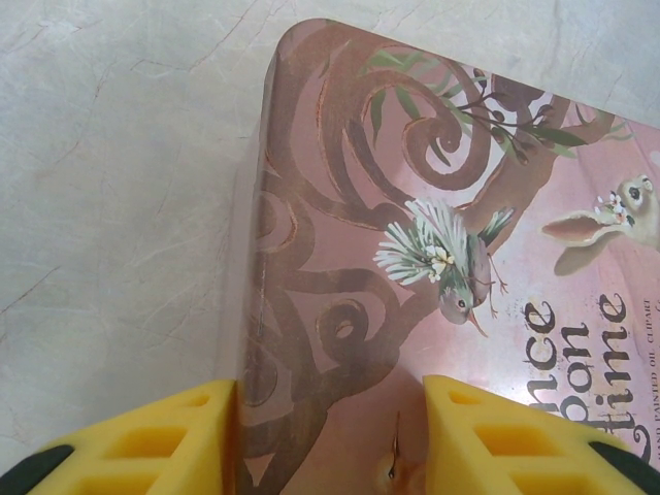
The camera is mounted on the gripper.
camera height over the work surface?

6.5 in

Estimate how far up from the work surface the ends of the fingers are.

2.9 in

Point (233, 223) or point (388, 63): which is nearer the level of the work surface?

point (233, 223)

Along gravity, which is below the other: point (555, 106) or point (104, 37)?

point (104, 37)

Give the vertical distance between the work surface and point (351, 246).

3.4 in

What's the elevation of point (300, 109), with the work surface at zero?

3.3 in

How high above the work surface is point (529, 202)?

3.4 in

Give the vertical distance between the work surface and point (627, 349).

3.4 in

